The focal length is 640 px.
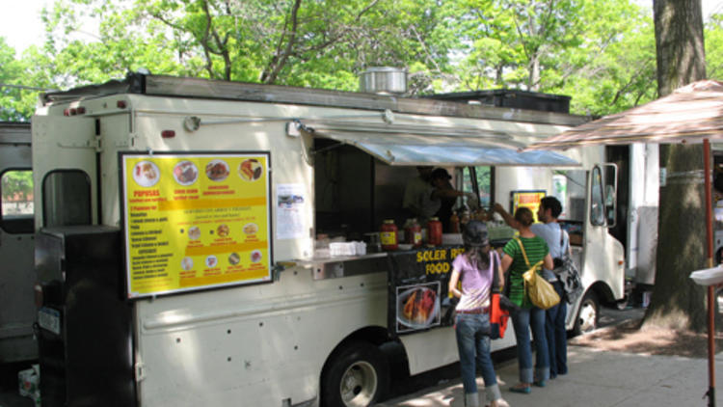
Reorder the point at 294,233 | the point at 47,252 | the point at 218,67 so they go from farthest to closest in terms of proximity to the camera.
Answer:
the point at 218,67, the point at 294,233, the point at 47,252

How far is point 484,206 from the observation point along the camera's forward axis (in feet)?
22.9

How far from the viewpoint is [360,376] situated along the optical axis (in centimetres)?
559

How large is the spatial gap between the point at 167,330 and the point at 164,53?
13.7 meters

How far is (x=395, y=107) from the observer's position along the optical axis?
583 cm

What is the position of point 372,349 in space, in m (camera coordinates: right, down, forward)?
(0.10, 1.25, 5.52)

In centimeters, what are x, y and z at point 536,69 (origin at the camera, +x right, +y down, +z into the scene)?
(525, -401, 1934)

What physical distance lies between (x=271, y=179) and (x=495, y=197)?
9.67ft

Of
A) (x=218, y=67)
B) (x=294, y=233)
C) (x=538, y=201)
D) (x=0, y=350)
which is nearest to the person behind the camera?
(x=294, y=233)

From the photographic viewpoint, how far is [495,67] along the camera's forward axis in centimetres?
1973

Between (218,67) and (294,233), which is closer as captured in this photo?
(294,233)

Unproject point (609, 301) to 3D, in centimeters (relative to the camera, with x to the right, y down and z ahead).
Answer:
(316, 125, 821)

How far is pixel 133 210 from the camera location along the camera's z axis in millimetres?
4121

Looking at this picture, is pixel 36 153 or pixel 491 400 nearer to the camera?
pixel 36 153

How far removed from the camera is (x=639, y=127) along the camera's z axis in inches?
174

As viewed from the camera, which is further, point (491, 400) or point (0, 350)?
point (0, 350)

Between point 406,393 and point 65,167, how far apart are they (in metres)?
3.99

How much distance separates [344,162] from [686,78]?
13.6 feet

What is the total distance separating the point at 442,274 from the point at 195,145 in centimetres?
251

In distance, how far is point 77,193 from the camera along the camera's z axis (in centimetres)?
450

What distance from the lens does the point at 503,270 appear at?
5.64m

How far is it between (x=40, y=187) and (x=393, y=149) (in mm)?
2565

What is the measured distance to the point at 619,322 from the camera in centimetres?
903
